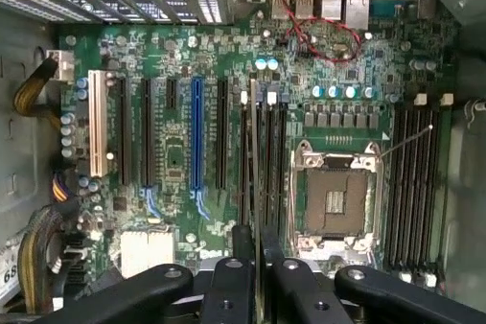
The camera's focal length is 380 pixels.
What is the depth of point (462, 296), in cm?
28.6
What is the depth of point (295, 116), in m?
0.311
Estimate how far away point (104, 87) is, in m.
0.308
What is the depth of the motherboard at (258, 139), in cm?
31.3
